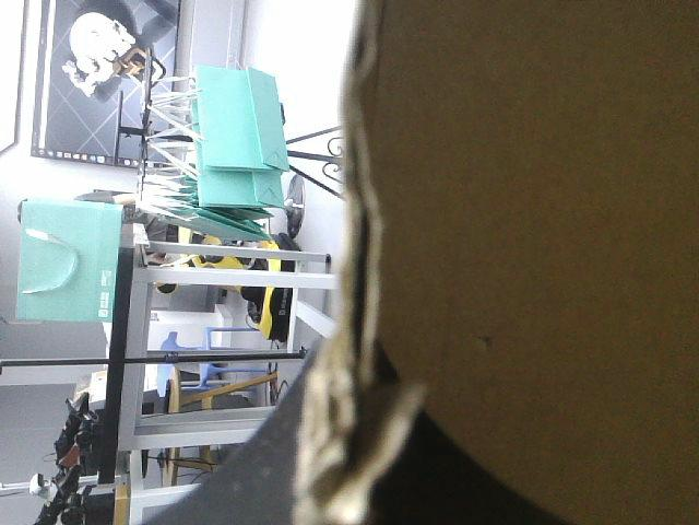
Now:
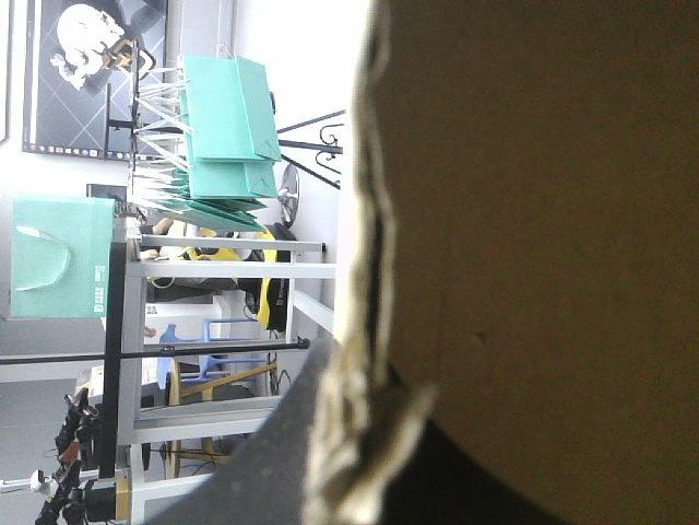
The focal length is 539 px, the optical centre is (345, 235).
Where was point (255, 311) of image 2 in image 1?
[257, 320]
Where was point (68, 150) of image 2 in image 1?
[76, 155]
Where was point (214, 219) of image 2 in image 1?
[221, 227]
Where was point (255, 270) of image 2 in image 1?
[258, 279]
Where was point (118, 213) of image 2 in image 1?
[125, 219]
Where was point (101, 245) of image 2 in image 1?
[108, 250]
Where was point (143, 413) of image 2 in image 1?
[143, 420]
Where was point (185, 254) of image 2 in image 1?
[189, 261]
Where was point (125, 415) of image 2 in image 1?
[125, 420]
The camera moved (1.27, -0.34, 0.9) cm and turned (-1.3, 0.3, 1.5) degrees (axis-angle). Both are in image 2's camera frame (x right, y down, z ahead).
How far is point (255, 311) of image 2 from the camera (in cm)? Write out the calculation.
Match in image 1: (257, 320)
Lens distortion: small
Without the rotation = (257, 320) rotated by (1.3, -0.3, -1.5) degrees = (256, 310)
Shift in x = 256 - 255 = 1 px, too small to triangulate
Depth by eye ≈ 361.4 cm
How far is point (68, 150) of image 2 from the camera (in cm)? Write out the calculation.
Match in image 1: (76, 155)
Lens distortion: small
Without the rotation = (76, 155) rotated by (1.3, -0.3, -1.5) degrees = (69, 149)
Shift in x = 69 - 68 = 1 px, too small to triangulate
Depth by eye ≈ 495.8 cm
